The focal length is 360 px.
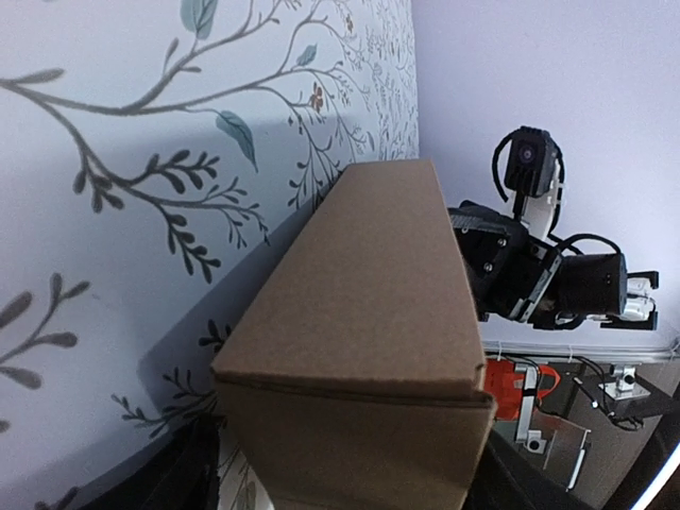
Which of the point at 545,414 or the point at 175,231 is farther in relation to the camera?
the point at 545,414

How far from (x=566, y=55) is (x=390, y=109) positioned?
19.40 inches

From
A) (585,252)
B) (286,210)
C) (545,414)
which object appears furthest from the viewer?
(545,414)

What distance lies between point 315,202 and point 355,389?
0.388 ft

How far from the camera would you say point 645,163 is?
1.779 ft

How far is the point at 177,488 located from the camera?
0.065 meters

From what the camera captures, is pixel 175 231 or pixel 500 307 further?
pixel 500 307

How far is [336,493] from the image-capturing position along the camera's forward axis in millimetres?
80

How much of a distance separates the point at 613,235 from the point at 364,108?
0.668m

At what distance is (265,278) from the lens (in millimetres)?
127

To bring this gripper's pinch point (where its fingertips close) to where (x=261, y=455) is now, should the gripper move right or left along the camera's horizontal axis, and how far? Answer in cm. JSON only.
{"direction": "left", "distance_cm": 1.8}

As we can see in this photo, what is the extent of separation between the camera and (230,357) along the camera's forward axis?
0.069 m

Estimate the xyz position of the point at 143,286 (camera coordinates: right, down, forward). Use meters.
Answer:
(-0.043, 0.008, 0.073)

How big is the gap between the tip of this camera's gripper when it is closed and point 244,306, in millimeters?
51

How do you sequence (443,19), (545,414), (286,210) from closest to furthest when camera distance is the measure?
(286,210) → (443,19) → (545,414)

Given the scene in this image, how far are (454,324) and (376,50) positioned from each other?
0.283 metres

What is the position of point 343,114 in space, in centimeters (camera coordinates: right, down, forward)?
(0.4, -8.0, 20.4)

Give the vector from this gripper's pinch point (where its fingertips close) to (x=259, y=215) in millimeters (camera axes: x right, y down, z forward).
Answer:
(-27, -64, 30)

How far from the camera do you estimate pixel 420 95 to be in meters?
0.650

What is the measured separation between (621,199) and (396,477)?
78.2 cm

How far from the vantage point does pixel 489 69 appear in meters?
0.595

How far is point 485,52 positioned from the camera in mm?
586

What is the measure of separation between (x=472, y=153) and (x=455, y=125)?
63 mm

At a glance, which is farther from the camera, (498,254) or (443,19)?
(443,19)

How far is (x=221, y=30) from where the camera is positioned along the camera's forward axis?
9.0 centimetres

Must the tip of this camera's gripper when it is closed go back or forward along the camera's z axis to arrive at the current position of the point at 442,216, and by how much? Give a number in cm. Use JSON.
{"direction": "forward", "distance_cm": 3.3}

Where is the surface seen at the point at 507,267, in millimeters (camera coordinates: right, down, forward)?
(130, 13, 256)
